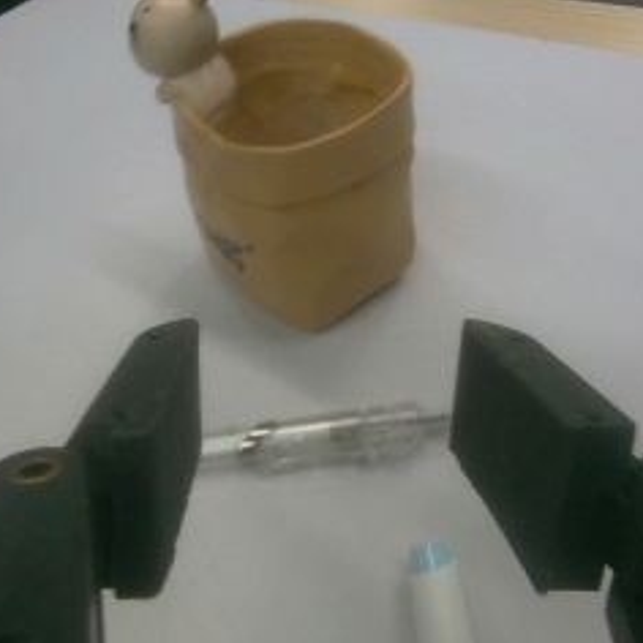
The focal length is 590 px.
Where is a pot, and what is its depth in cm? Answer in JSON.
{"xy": [311, 173], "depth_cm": 16.0}
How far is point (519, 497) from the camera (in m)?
0.081
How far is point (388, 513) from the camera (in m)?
0.166
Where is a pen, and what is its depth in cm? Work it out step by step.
Location: (325, 440)
Opposite edges: (324, 419), (329, 465)
Size in the image = sqrt((329 - 324)**2 + (465 - 419)**2) = 46 px
Actual size ~ 1.4 cm
Depth = focal length * actual size / size in the image = 590 * 1.4 / 46 = 18.0 cm
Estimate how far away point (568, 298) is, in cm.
20.5
